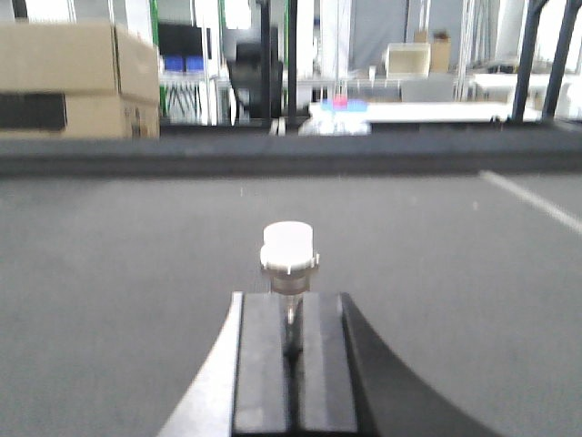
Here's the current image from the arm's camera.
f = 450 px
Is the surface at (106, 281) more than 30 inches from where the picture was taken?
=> no
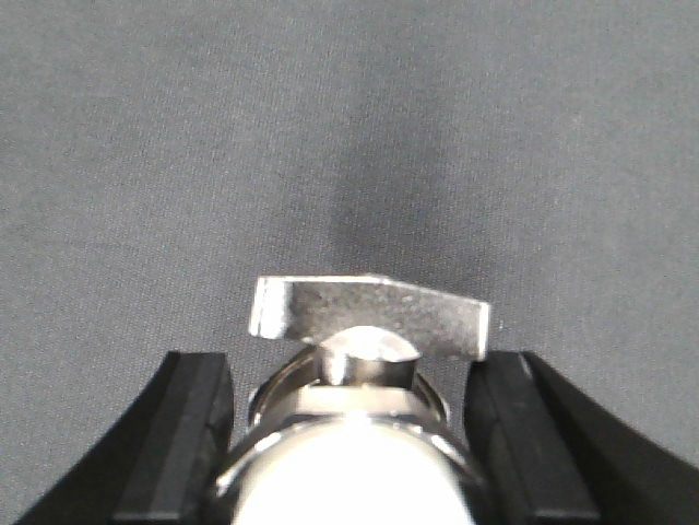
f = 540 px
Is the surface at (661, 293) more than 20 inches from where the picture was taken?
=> no
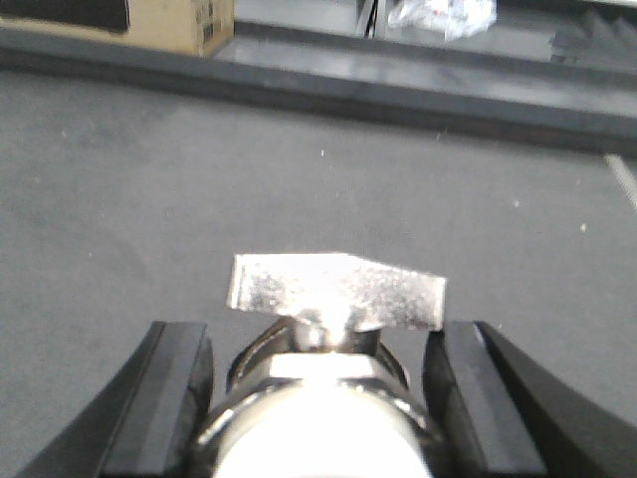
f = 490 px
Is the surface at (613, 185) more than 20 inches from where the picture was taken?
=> yes
